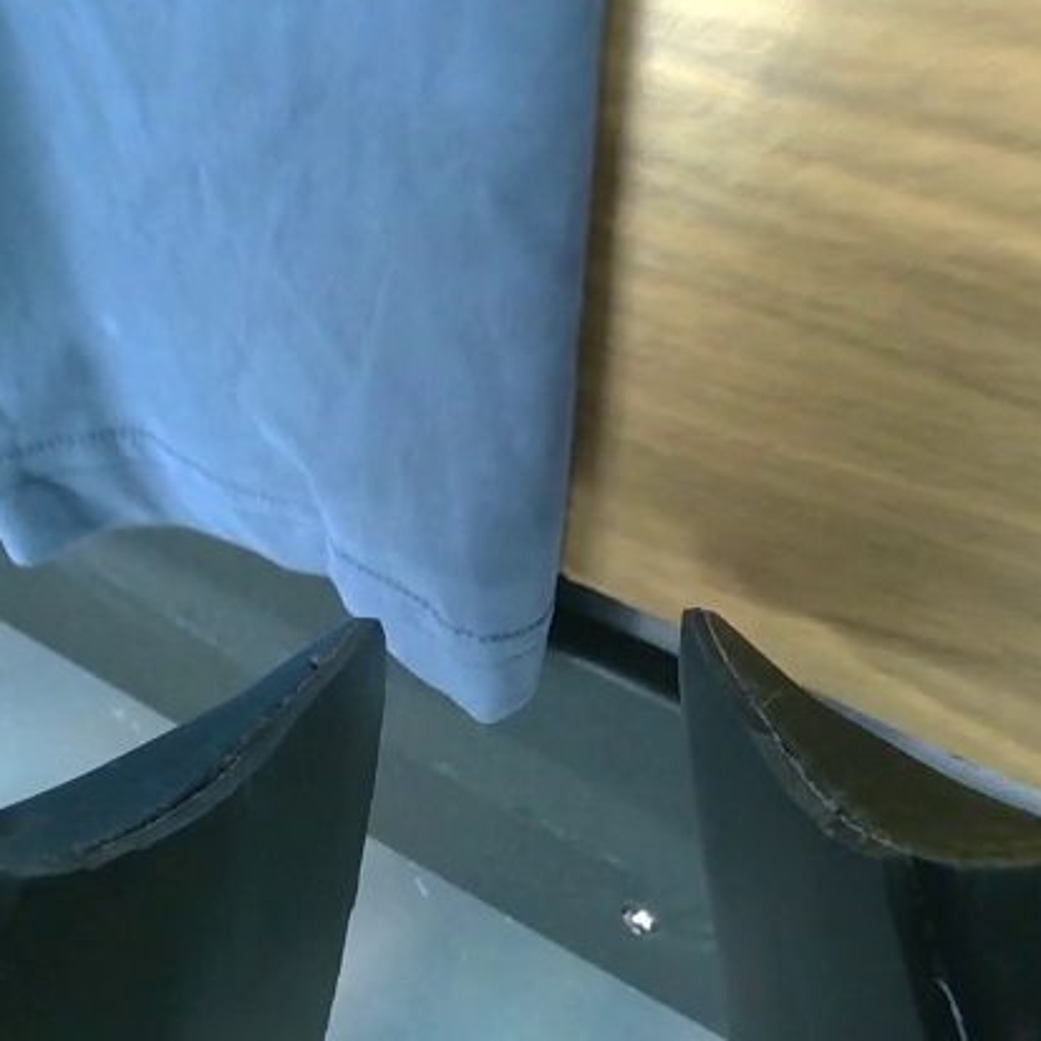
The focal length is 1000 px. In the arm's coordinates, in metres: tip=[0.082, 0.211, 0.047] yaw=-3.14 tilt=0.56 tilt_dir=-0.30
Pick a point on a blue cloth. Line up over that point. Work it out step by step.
Blue cloth: pixel (197, 182)
Spot straight below the gripper: (606, 538)
Gap right in the picture ≈ -0.068 m
Gap up in the picture ≈ 0.050 m
Picture right, in the arm's axes = (cos(yaw), sin(yaw)) = (cos(-3.14), sin(-3.14)) = (-1.000, -0.002)
Picture up, in the arm's axes = (-sin(yaw), cos(yaw)) = (0.002, -1.000)
Move = gap right × picture right + gap up × picture up = -0.068 × (-1.000, -0.002) + 0.050 × (0.002, -1.000) = (0.068, -0.050) m
Target = tip + move = (0.082, 0.211) + (0.068, -0.050) = (0.150, 0.161) m
Length of the move = √(0.068² + (-0.050)²) = 0.084 m
Lined up before moving (within 0.02 m)? 0.084 ≥ 0.02, so no
